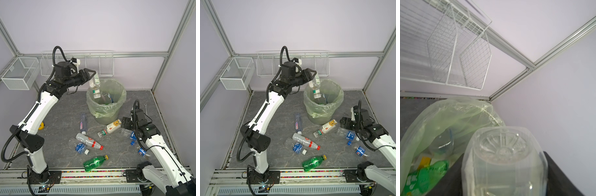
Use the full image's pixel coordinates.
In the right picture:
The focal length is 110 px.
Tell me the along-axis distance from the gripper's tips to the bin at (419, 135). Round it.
I'd say 8 centimeters.
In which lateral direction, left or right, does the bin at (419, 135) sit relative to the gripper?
Hmm, left.
